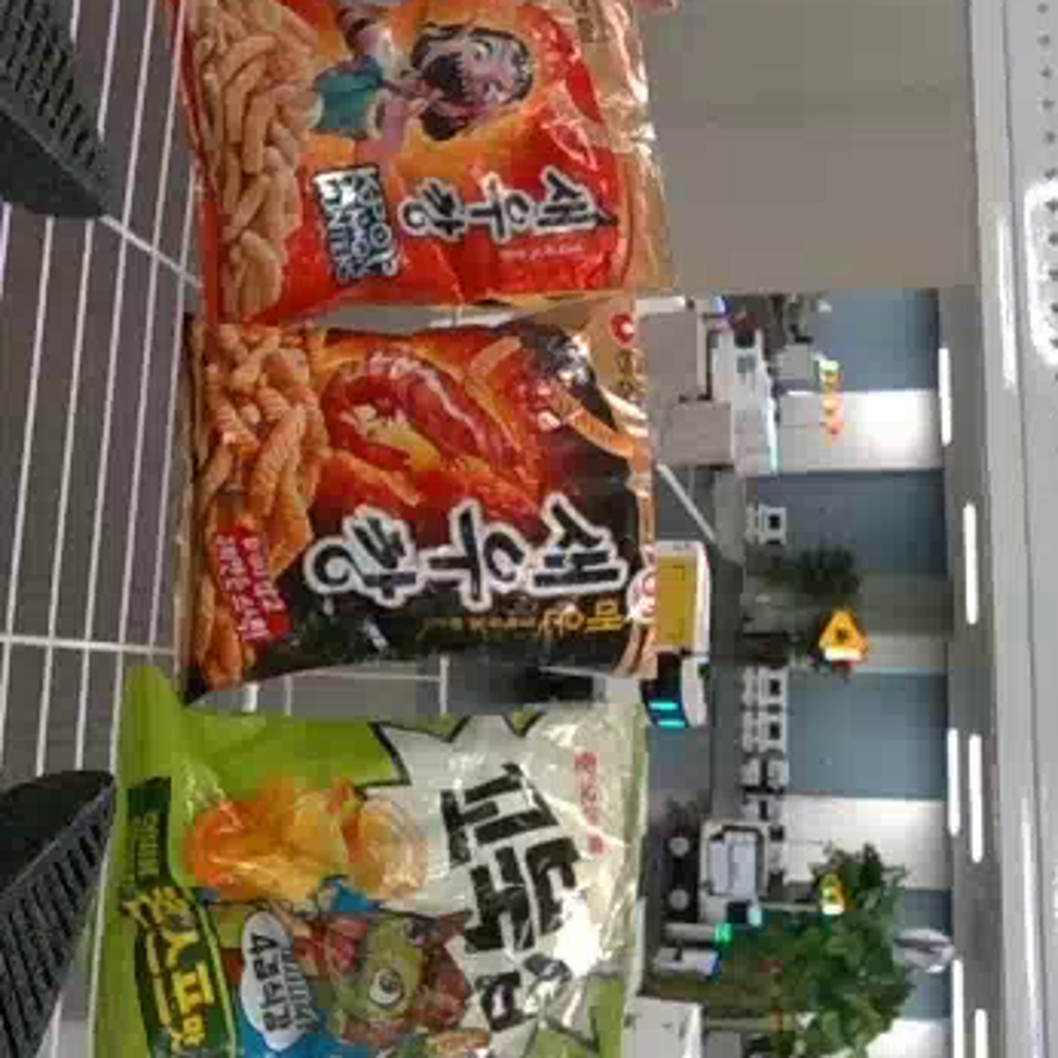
(1) How long do you think the snack bag near column 423, row 493 is? No need to be exact.
Solution: 20cm
(2) How wide must the gripper open to fit around the snack bag near column 423, row 493? No need to be exact.
Solution: 14cm
